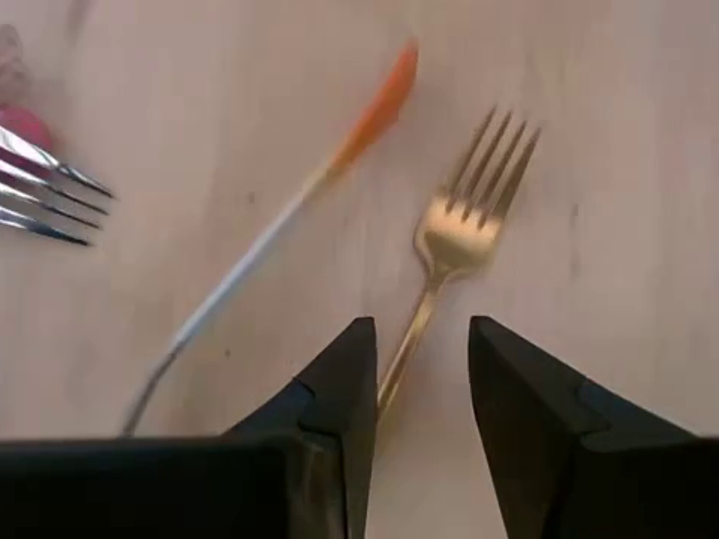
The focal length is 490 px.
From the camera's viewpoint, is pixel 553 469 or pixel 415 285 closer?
pixel 553 469

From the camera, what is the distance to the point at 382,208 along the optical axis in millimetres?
150

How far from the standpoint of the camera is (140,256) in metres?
0.144

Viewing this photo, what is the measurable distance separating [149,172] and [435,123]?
0.090 m

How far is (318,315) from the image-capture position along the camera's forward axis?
145 millimetres

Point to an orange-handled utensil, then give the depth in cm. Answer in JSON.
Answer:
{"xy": [378, 113], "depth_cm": 15.1}

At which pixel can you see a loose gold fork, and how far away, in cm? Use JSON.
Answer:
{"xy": [457, 246], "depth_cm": 14.7}

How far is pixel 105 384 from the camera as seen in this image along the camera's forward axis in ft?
0.455

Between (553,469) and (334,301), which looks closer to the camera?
(553,469)

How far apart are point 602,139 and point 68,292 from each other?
17.3 cm

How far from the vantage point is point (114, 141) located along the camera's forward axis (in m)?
0.149

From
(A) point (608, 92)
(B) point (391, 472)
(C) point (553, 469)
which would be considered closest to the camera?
(C) point (553, 469)

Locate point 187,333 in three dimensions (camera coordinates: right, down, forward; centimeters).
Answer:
(-4.9, 1.8, 14.2)

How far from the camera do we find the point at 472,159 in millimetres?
154

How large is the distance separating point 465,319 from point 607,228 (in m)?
0.056

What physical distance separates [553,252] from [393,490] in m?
0.087

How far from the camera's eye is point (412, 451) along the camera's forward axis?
0.141 m

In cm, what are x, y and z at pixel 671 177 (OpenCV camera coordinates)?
(10.4, -3.1, 15.8)

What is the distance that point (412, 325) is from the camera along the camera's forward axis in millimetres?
146
